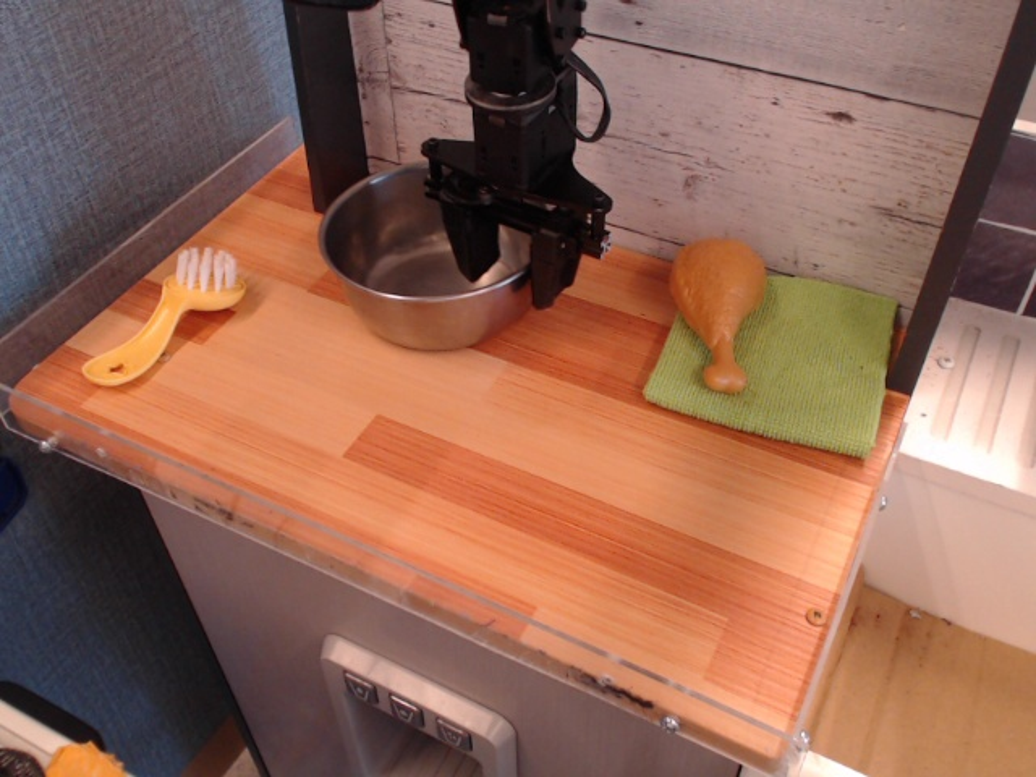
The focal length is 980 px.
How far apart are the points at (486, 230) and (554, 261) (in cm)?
5.7
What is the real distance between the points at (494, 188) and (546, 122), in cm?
3.8
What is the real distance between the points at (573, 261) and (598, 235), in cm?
3.8
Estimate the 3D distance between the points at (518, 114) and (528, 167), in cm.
3.0
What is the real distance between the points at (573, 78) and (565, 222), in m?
0.064
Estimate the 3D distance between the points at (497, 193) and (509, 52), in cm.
6.9
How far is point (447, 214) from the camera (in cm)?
47.9
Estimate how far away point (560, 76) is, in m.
0.432
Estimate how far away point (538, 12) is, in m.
0.397
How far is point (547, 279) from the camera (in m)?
0.469
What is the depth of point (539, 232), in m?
0.455
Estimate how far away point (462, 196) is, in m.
0.473
